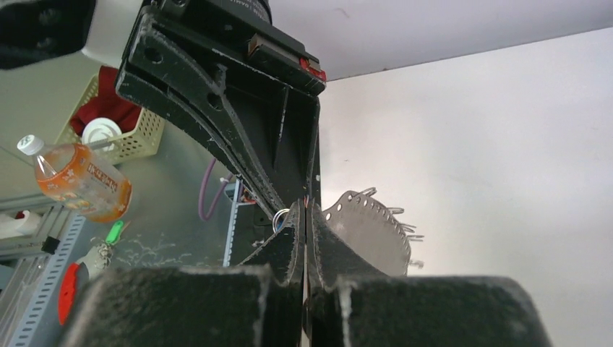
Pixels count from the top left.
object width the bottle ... 4.0 inches
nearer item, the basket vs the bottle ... the bottle
